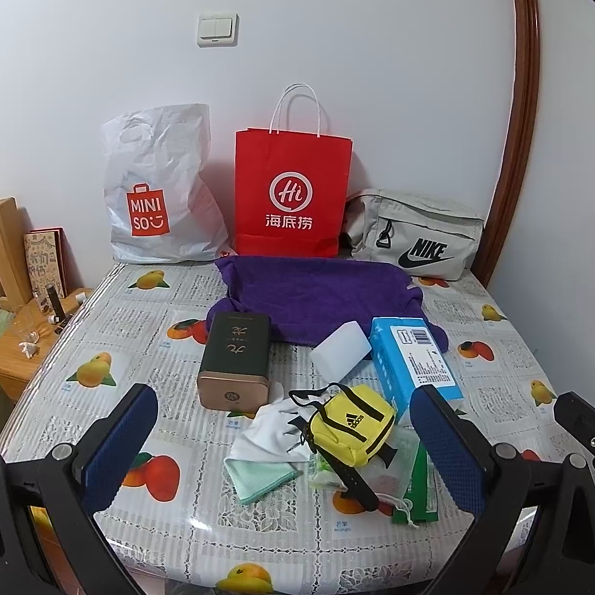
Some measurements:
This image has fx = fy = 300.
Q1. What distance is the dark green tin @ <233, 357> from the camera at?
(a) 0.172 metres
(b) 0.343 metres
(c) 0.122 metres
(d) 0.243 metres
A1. b

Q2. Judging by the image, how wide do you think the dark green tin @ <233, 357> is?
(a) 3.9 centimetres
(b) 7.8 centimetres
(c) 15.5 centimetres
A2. b

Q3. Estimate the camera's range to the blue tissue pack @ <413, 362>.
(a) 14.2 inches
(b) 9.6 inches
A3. a

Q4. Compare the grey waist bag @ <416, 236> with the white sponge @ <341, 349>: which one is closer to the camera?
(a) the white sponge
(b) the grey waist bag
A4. a

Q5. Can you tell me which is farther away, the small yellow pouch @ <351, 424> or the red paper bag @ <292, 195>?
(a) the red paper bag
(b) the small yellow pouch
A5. a

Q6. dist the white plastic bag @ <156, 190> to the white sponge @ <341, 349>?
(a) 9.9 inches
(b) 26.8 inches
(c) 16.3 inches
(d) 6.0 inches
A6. c

